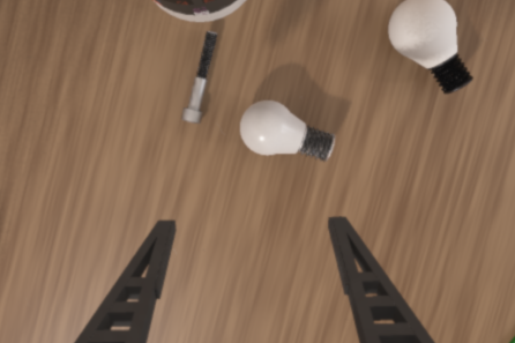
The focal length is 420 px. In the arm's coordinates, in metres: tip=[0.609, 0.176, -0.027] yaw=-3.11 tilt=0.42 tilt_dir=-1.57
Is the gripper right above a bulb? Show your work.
Bulb: at (283, 132)
Going straight down, the gripper lands at: (251, 182)
Error right in the picture: about 0.014 m
Error up in the picture: about 0.025 m
Picture right, in the arm's axes = (cos(yaw), sin(yaw)) = (cos(-3.11), sin(-3.11)) = (-1.000, -0.032)
Picture up, in the arm's axes = (-sin(yaw), cos(yaw)) = (0.032, -1.000)
Move = error right * picture right + error up * picture up = 0.014 * (-1.000, -0.032) + 0.025 * (0.032, -1.000) = (-0.013, -0.025) m
Target = tip + move = (0.609, 0.176) + (-0.013, -0.025) = (0.596, 0.151) m
Length of the move = sqrt((-0.013)^2 + (-0.025)^2) = 0.028 m
Lined up (within 0.02 m)? 0.028 >= 0.02, so no
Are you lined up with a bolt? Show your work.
Bolt: at (200, 81)
Going straight down, the gripper lands at: (251, 182)
Error right in the picture: about -0.023 m
Error up in the picture: about 0.048 m
Picture right, in the arm's axes = (cos(yaw), sin(yaw)) = (cos(-3.11), sin(-3.11)) = (-1.000, -0.032)
Picture up, in the arm's axes = (-sin(yaw), cos(yaw)) = (0.032, -1.000)
Move = error right * picture right + error up * picture up = -0.023 * (-1.000, -0.032) + 0.048 * (0.032, -1.000) = (0.025, -0.047) m
Target = tip + move = (0.609, 0.176) + (0.025, -0.047) = (0.634, 0.129) m
Length of the move = sqrt(0.025^2 + (-0.047)^2) = 0.053 m
Lined up (within 0.02 m)? 0.053 >= 0.02, so no
